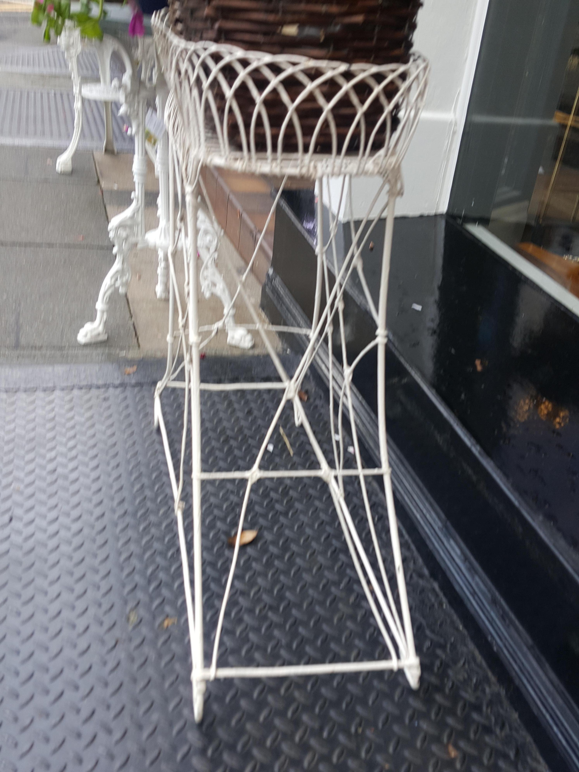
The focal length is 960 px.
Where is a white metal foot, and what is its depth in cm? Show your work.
Pixel: (104, 298)
Edge pixels: (86, 344), (127, 244)
Apparent size = sqrt((127 - 86)**2 + (344 - 244)**2) = 108 px
Actual size ~ 21.7 cm
Distance from the camera = focal length * actual size / apparent size = 960 * 21.7 / 108 = 192.9 cm
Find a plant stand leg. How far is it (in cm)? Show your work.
Pixel: (197, 457)
Edge pixels: (189, 187), (197, 719)
Apparent size = sqrt((197 - 189)**2 + (719 - 187)**2) = 532 px
Actual size ~ 65.7 cm
Distance from the camera = focal length * actual size / apparent size = 960 * 65.7 / 532 = 118.6 cm
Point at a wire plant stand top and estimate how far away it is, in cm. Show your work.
Pixel: (289, 135)
Edge pixels: (171, 91), (414, 126)
Apparent size = sqrt((414 - 171)**2 + (126 - 91)**2) = 246 px
Actual size ~ 26.6 cm
Distance from the camera = focal length * actual size / apparent size = 960 * 26.6 / 246 = 103.8 cm
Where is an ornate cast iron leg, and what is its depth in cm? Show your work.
Pixel: (72, 58)
Edge pixels: (69, 174), (72, 22)
Apparent size = sqrt((72 - 69)**2 + (174 - 22)**2) = 152 px
Actual size ~ 42.0 cm
Distance from the camera = focal length * actual size / apparent size = 960 * 42.0 / 152 = 265.3 cm
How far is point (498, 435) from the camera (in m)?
1.340
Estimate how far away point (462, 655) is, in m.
1.318
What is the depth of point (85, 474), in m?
1.556
